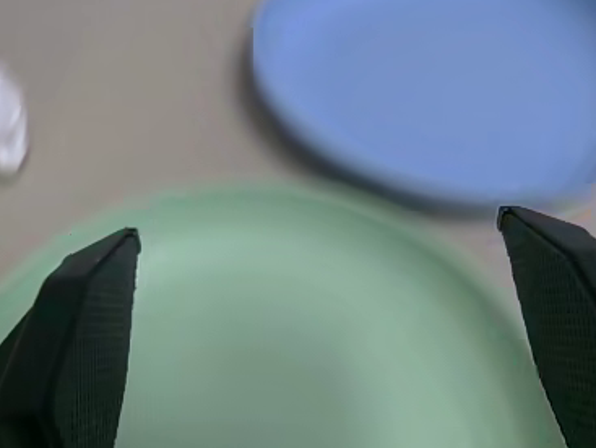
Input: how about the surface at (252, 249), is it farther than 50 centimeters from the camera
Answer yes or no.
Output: no
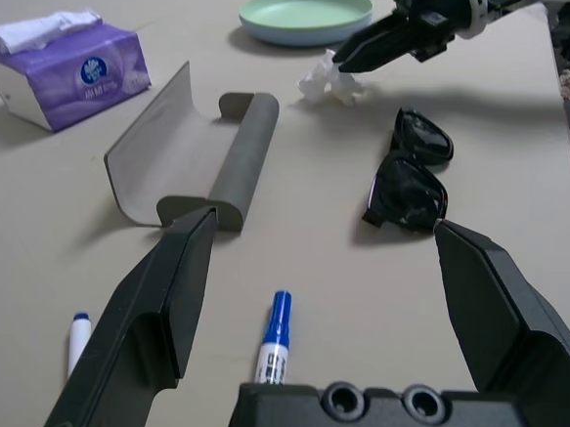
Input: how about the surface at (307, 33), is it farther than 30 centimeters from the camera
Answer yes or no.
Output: yes
